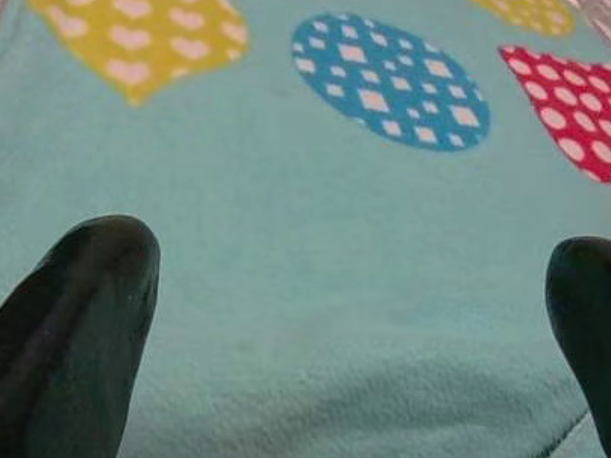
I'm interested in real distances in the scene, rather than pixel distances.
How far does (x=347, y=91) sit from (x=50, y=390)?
0.972 feet

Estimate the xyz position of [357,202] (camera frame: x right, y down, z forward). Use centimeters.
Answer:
(2.3, -1.2, 27.6)

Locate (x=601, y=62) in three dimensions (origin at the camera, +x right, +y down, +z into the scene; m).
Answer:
(0.247, -0.139, 0.508)

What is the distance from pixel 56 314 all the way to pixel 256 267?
0.161 meters

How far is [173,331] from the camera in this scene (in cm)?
19.9

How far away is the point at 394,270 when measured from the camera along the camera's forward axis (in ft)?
0.825

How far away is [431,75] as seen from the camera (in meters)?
0.389

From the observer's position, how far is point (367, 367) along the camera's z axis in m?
0.211

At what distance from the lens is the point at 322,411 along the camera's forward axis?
0.201 meters

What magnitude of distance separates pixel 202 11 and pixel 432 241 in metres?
0.184

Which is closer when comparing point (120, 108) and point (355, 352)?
point (355, 352)

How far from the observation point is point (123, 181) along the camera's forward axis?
0.775 ft

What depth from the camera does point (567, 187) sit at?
35.3 centimetres

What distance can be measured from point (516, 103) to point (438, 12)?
0.106 m

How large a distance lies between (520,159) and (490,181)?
4.1 centimetres

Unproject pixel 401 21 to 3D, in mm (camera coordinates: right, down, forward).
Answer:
(67, -144, 426)

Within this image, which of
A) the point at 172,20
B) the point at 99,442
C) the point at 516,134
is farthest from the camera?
the point at 516,134

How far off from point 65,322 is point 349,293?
17.2 cm

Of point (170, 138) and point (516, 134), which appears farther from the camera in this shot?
point (516, 134)

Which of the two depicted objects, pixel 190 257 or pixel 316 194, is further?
pixel 316 194

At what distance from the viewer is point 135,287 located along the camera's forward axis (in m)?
0.089

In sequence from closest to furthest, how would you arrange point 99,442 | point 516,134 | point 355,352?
point 99,442
point 355,352
point 516,134

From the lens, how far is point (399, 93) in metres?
0.359
